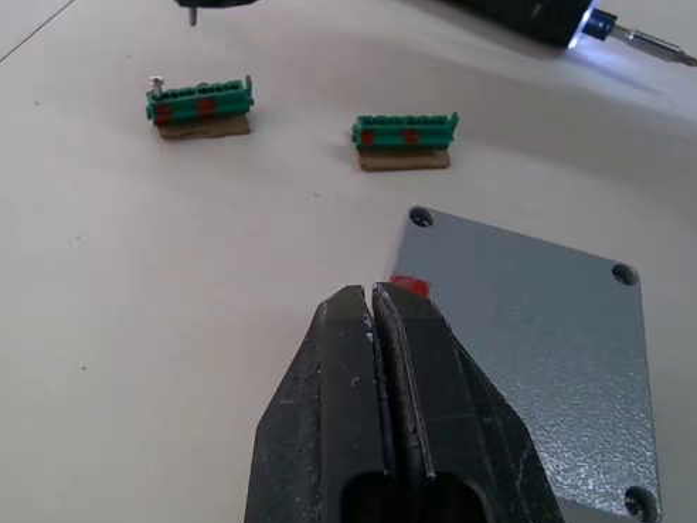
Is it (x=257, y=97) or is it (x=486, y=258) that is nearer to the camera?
(x=486, y=258)

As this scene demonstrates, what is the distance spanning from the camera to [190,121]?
0.821 feet

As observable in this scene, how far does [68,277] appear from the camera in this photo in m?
0.197

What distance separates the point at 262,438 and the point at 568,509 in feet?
0.321

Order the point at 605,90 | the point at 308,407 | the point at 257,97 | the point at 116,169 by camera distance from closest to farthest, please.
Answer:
the point at 308,407 < the point at 116,169 < the point at 257,97 < the point at 605,90

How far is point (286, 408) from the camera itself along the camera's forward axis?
0.219ft

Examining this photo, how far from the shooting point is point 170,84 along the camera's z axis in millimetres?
267

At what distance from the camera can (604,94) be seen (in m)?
0.321

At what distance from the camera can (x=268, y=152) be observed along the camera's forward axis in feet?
0.826

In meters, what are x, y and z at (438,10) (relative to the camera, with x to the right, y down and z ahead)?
(0.055, -0.154, 0.342)

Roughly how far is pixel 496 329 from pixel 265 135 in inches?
6.03

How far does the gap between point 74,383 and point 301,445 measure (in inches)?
5.58

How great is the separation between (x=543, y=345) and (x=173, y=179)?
16.1cm

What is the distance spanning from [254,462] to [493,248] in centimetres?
12.1

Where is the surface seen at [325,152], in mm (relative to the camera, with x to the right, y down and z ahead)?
(-11, -50, 258)

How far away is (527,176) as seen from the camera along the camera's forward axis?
0.890 feet

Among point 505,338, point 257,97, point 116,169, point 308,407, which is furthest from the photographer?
point 257,97

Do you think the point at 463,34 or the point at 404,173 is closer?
the point at 404,173

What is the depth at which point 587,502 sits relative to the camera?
0.419 feet

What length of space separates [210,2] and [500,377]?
190mm

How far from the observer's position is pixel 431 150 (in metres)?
0.264

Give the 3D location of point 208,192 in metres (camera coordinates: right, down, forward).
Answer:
(-0.059, -0.029, 0.233)

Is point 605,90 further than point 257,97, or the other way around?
point 605,90
